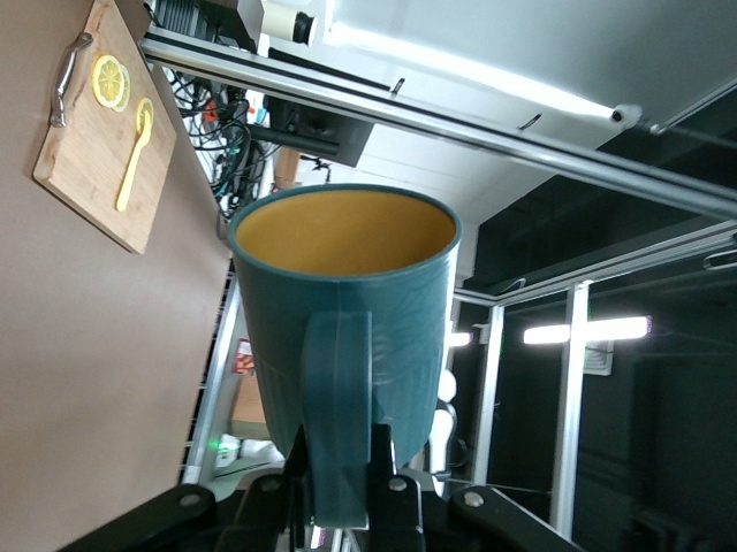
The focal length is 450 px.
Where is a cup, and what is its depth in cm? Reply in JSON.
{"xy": [347, 265], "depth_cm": 18.9}
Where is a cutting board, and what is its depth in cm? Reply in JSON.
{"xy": [85, 154], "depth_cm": 53.1}
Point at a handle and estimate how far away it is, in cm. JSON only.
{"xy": [83, 40], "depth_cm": 49.6}
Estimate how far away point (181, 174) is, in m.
0.957
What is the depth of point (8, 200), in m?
0.439
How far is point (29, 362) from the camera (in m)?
0.533
